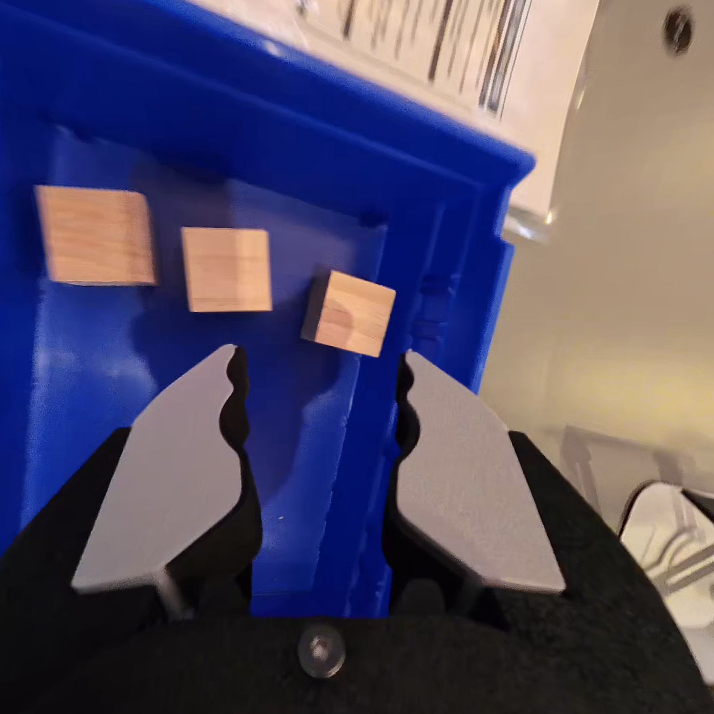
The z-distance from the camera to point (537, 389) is 34 centimeters.
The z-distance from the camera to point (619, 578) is 6 centimeters.
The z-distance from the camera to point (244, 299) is 19 centimeters.
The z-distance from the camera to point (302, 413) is 25 centimeters.
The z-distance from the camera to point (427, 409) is 10 centimeters.
